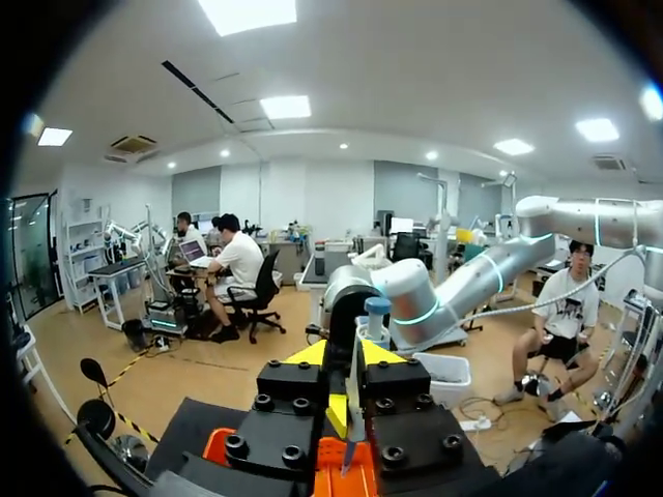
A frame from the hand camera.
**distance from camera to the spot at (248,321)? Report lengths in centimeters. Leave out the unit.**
233.8

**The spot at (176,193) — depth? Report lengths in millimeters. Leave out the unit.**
4455

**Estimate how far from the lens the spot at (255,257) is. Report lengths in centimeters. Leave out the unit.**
197.8

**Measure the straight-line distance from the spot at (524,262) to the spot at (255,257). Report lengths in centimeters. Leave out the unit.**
202.2

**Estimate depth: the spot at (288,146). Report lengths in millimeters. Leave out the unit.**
3698

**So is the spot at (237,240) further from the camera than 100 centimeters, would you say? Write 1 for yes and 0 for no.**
1

